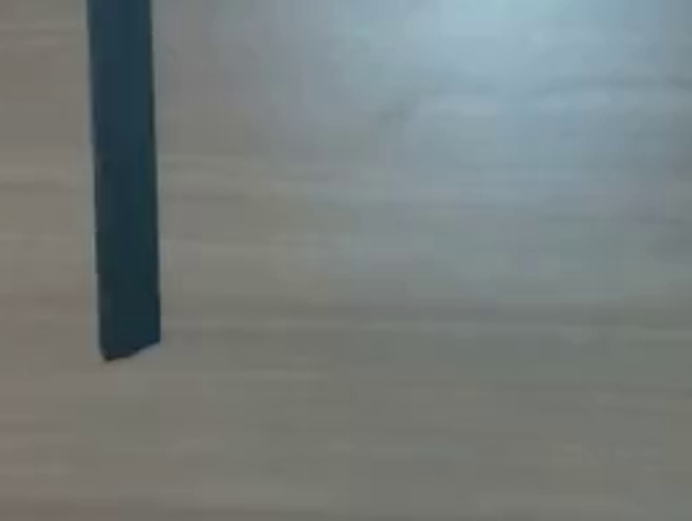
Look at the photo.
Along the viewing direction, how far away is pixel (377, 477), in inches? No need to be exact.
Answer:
23 inches.
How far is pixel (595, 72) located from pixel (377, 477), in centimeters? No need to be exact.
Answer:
16 centimeters.
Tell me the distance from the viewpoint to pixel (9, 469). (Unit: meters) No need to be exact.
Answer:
0.61 meters.
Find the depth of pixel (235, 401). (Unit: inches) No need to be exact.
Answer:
23 inches.
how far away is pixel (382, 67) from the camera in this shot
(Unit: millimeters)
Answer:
563 millimeters.
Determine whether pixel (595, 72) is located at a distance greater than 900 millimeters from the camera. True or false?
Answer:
False.
